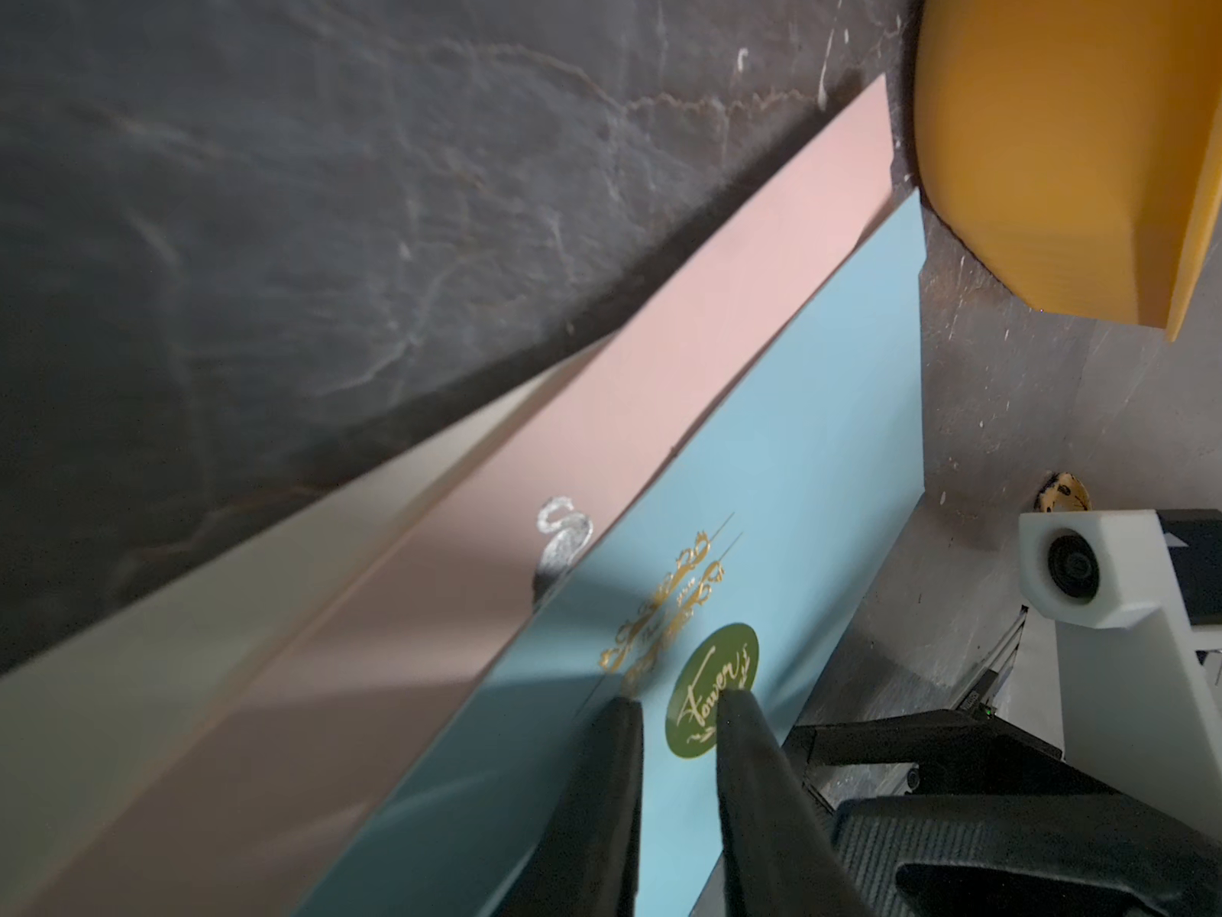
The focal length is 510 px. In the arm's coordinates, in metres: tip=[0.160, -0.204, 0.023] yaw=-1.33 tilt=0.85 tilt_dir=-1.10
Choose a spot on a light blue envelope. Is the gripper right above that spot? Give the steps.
Light blue envelope: pixel (759, 533)
Where the gripper would land: (653, 710)
Gap right in the picture ≈ 0.034 m
Gap up in the picture ≈ 0.022 m
Picture right, in the arm's axes = (cos(yaw), sin(yaw)) = (cos(-1.33), sin(-1.33)) = (0.238, -0.971)
Picture up, in the arm's axes = (-sin(yaw), cos(yaw)) = (0.971, 0.238)
Move = gap right × picture right + gap up × picture up = 0.034 × (0.238, -0.971) + 0.022 × (0.971, 0.238) = (0.029, -0.028) m
Goal = tip + move = (0.160, -0.204) + (0.029, -0.028) = (0.189, -0.232) m
Length of the move = √(0.029² + (-0.028)²) = 0.040 m
Lined up (within 0.02 m)? 0.040 ≥ 0.02, so no
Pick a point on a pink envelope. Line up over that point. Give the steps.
Pink envelope: pixel (234, 832)
Where the gripper would land: (653, 710)
Gap right in the picture ≈ -0.058 m
Gap up in the picture ≈ 0.024 m, ignoring height (the point only appears below the landing spot because of the viewpoint)
Picture right, in the arm's axes = (cos(yaw), sin(yaw)) = (cos(-1.33), sin(-1.33)) = (0.238, -0.971)
Picture up, in the arm's axes = (-sin(yaw), cos(yaw)) = (0.971, 0.238)
Move = gap right × picture right + gap up × picture up = -0.058 × (0.238, -0.971) + 0.024 × (0.971, 0.238) = (0.009, 0.062) m
Goal = tip + move = (0.160, -0.204) + (0.009, 0.062) = (0.169, -0.142) m
Length of the move = √(0.009² + 0.062²) = 0.063 m
Lined up before moving (within 0.02 m)? 0.063 ≥ 0.02, so no
